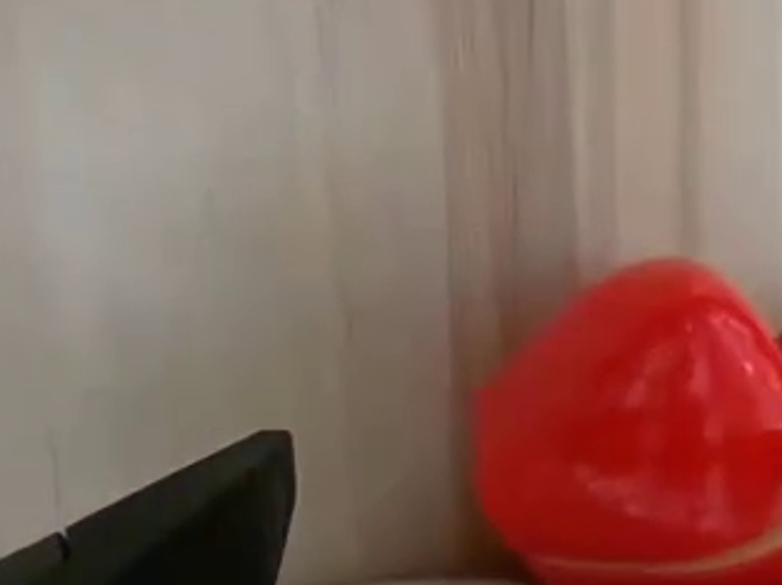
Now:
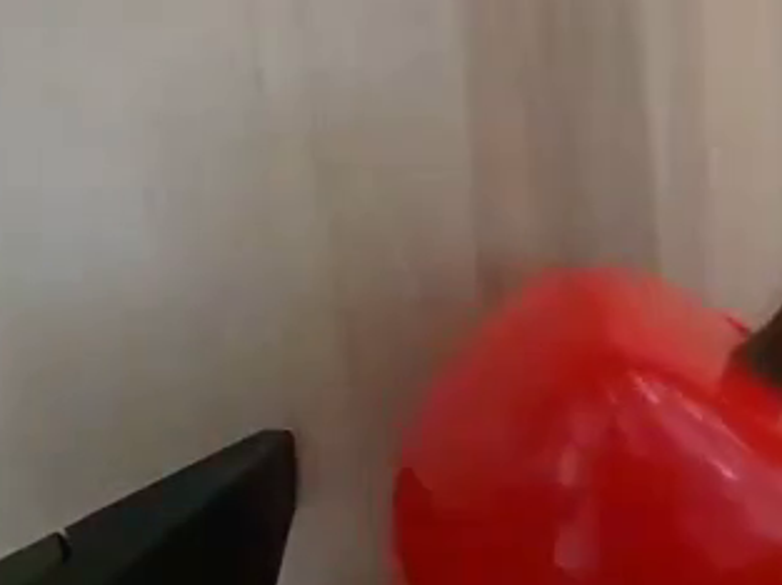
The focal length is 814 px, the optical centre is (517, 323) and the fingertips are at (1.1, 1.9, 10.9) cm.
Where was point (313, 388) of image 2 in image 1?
[325, 366]
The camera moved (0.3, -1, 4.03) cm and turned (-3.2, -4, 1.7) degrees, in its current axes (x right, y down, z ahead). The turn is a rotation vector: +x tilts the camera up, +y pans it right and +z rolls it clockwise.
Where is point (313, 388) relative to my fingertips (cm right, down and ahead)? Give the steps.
Same point in image 1: (325, 366)
Lens distortion: small
Without the rotation = (325, 366) rotated by (3.2, 4, -1.7) degrees = (385, 325)
Parallax in x = 385 - 313 = 72 px
Pixels from centre = 385 - 517 = -132 px
Depth = (focal length * move right - pixels from centre * move ahead) / parallax = (814 * 0.3 - (-132) * 4.03) / 72 = (244.2 - (-531.96)) / 72 = 776.16 / 72 = 10.8 cm
Right of the camera = (x - centre x) * depth / focal length = (313 - 517) * 10.8 / 814 = -2.7 cm
Down from the camera = (y - centre y) * depth / focal length = (388 - 323) * 10.8 / 814 = 0.9 cm
Offset = (right, down, depth) - fingertips = (-2.7, 0.9, 10.8) - (1.1, 1.9, 10.9) = (-3.8, -1.0, -0.1) cm
Between the fingers? maybe
